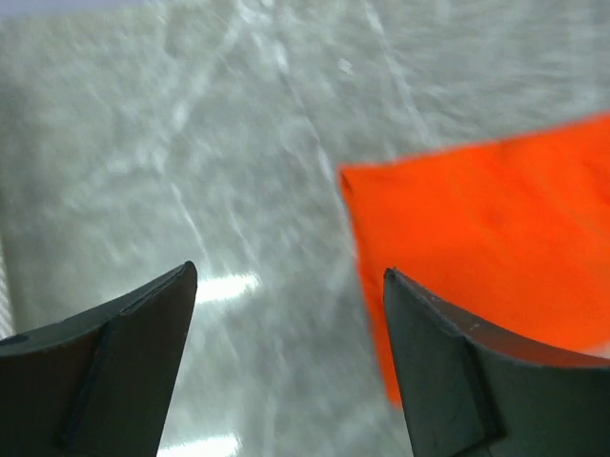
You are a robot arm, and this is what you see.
Query: depth of the spot @ (x=486, y=239)
Answer in centimeters.
Result: about 32.2 centimetres
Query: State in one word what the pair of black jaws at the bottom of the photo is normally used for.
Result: Gripping
Query: From the spot @ (x=486, y=239), how far is the surface at (x=265, y=395), in centimeters?
Result: about 22.8 centimetres
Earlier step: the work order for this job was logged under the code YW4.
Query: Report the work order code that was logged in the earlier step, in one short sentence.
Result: The work order code was YW4.
Query: Would you say the surface at (x=520, y=280) sits under 15 centimetres away from the camera? True or false?
Result: false
Query: Quick one: how much further out is the surface at (x=336, y=211) than the surface at (x=142, y=354), in centimeters?
Result: about 22.4 centimetres
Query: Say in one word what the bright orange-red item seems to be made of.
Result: Fabric
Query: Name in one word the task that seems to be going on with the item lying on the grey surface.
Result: Folding
